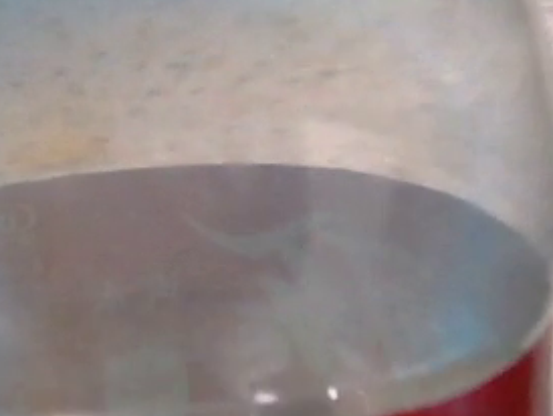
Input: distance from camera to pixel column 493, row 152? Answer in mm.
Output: 253
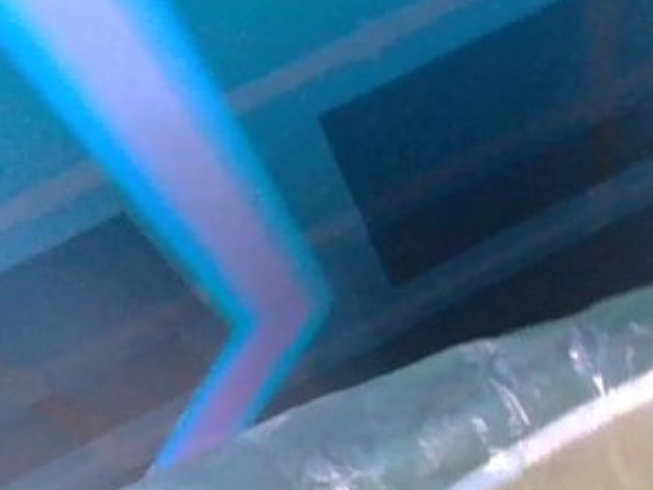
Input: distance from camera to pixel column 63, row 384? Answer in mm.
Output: 151
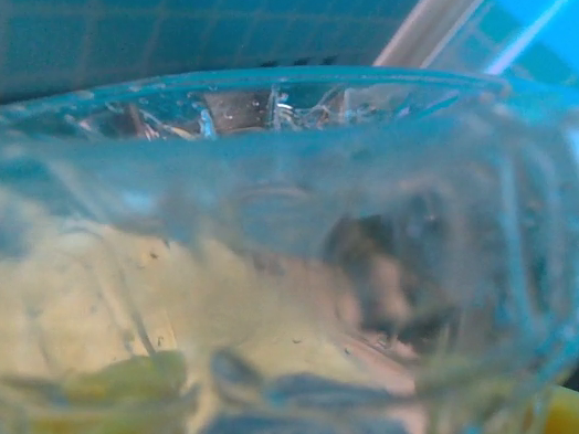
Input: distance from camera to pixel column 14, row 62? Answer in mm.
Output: 189
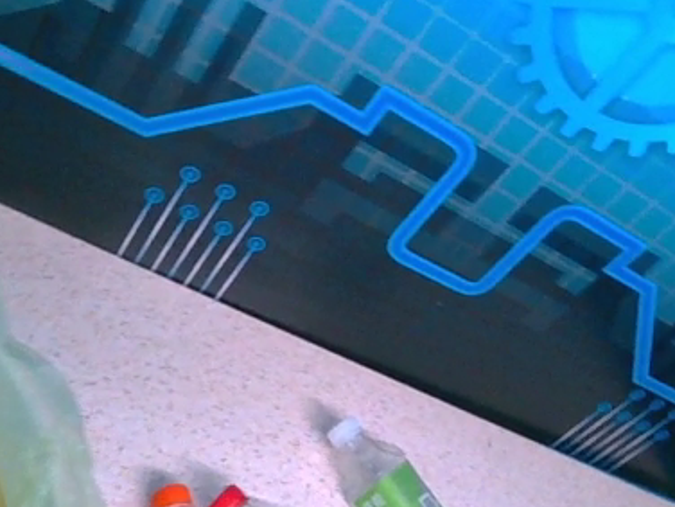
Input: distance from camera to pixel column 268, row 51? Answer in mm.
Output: 575
